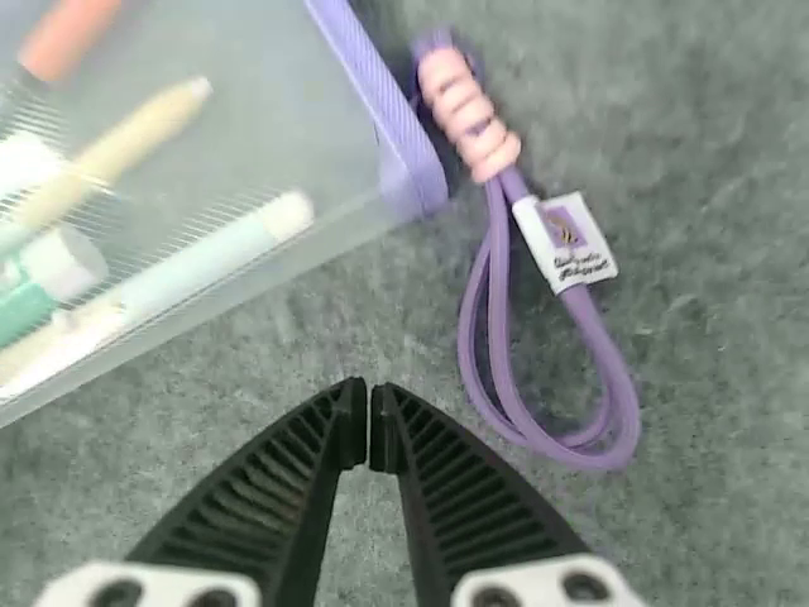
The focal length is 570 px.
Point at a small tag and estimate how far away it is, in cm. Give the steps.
Position in the image: (560, 230)
Endpoints: (545, 201), (586, 283)
Apparent size = √((586 - 545)² + (283 - 201)²) = 92 px
Real size ≈ 2.8 cm
Depth = focal length × real size / apparent size = 570 × 2.8 / 92 = 17.3 cm
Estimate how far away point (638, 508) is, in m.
0.17
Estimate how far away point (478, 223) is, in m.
0.18
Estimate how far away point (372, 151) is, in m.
0.18
